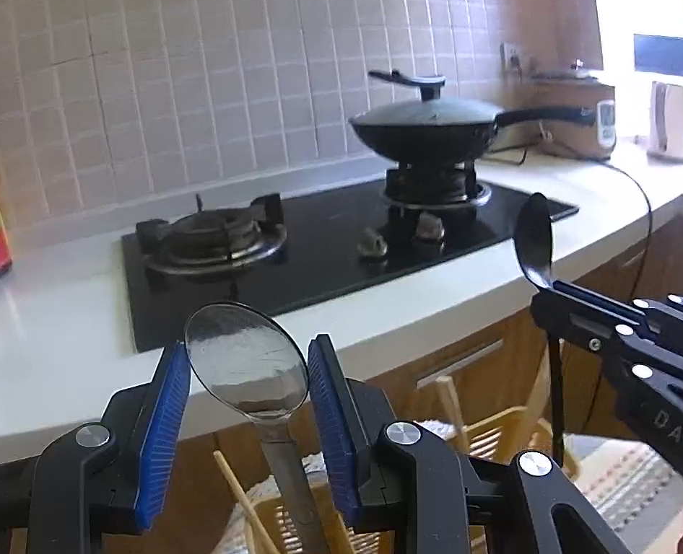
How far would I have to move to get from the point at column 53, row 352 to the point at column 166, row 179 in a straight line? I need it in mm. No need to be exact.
521 mm
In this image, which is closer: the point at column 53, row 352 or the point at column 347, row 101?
the point at column 53, row 352
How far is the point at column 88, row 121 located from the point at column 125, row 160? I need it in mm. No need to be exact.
111 mm
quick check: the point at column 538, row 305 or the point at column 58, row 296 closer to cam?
the point at column 538, row 305
